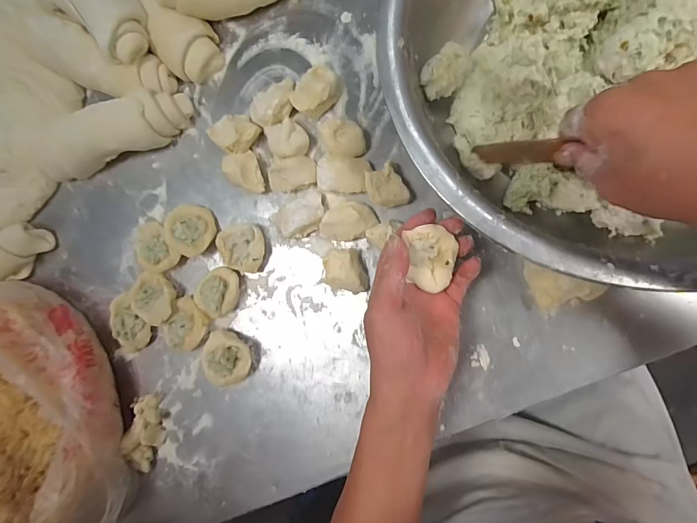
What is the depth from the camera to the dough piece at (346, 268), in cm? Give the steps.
Edge pixels: (323, 278), (369, 278)
Physical size across the view: about 4.7 cm
Size in the image = 369 - 323 = 46 px
Focal length: about 390 px
Distance from the camera = focal length * physical size / size in the image = 390 * 4.7 / 46 = 39.8 cm
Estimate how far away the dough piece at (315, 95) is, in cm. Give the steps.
Edge pixels: (334, 71), (296, 109)
Physical size across the view: about 5.7 cm
Size in the image = sqrt((334 - 296)^2 + (109 - 71)^2) = 54 px
Distance from the camera = focal length * physical size / size in the image = 390 * 5.7 / 54 = 41.2 cm
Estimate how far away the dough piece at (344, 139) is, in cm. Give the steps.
Edge pixels: (318, 136), (365, 136)
Physical size across the view: about 4.8 cm
Size in the image = 365 - 318 = 47 px
Distance from the camera = focal length * physical size / size in the image = 390 * 4.8 / 47 = 39.8 cm
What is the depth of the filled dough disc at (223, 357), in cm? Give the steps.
Edge pixels: (222, 328), (222, 386)
Physical size across the view: about 6.4 cm
Size in the image = 386 - 328 = 58 px
Distance from the camera = focal length * physical size / size in the image = 390 * 6.4 / 58 = 43.0 cm
